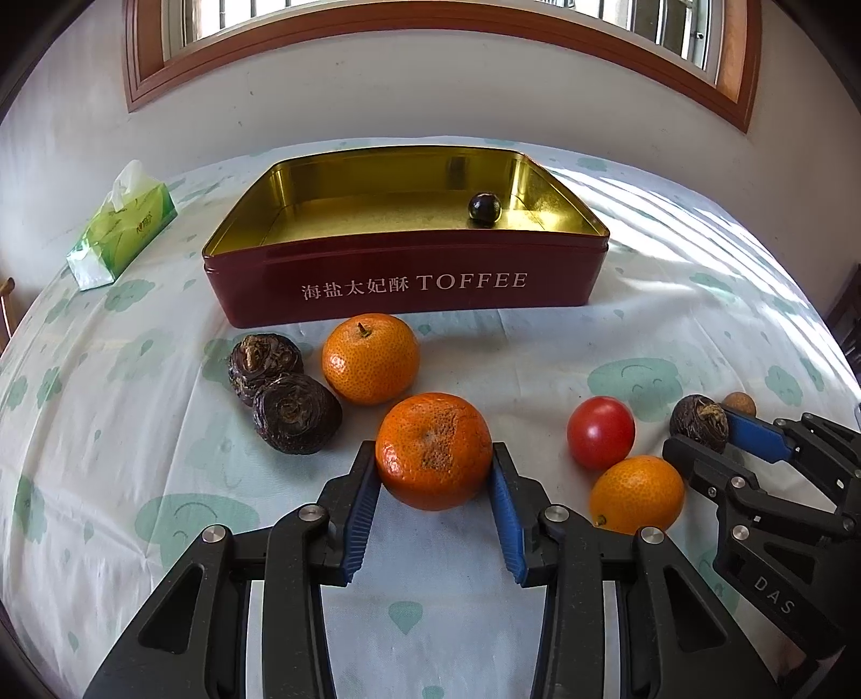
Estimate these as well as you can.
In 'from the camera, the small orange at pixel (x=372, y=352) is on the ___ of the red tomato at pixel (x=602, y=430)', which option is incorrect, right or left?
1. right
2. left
1.
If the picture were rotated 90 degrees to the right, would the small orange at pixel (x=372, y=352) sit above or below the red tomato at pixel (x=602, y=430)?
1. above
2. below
1.
